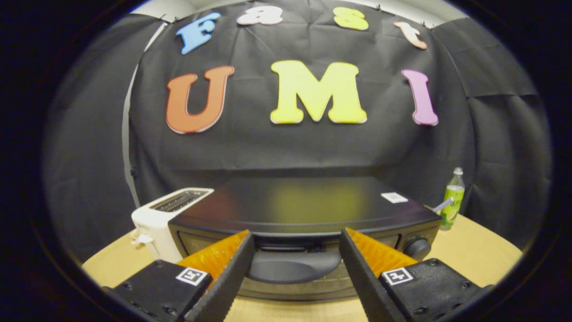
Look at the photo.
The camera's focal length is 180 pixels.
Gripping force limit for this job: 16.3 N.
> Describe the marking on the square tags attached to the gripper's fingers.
Black-and-white square marker pattern
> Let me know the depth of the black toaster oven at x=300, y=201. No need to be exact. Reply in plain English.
22 cm.
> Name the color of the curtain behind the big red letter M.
The M is yellow; the curtain is black.
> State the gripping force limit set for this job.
The gripping force limit is 16.3 N.
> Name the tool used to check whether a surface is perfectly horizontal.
A spirit level
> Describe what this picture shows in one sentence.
A two-fingered gripper faces a black box-shaped appliance on a light wooden table, with a white appliance and a green bottle beside it and colorful letters on a black curtain behind.
